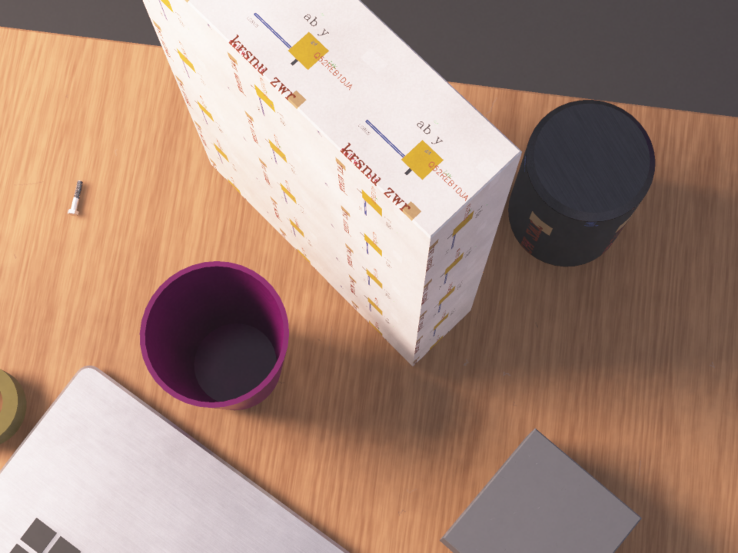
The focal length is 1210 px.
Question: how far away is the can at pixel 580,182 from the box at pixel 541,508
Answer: 18.9 cm

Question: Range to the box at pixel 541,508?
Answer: 69.6 cm

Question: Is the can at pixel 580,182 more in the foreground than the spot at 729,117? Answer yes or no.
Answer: yes

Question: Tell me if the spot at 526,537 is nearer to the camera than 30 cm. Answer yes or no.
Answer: no

